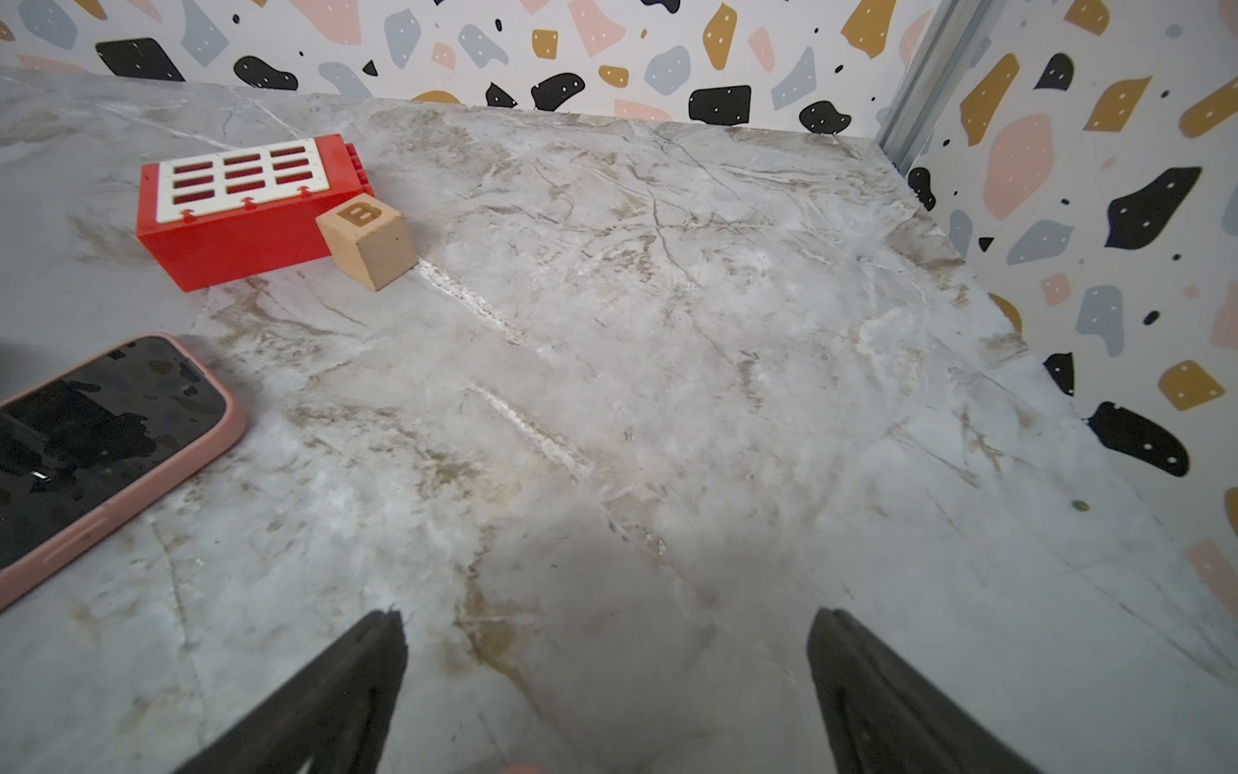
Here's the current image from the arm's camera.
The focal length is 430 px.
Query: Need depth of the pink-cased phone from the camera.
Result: The pink-cased phone sits about 14.9 cm away.
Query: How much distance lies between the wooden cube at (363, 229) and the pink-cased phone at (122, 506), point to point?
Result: approx 13.3 cm
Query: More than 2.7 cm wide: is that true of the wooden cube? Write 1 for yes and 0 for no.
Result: 1
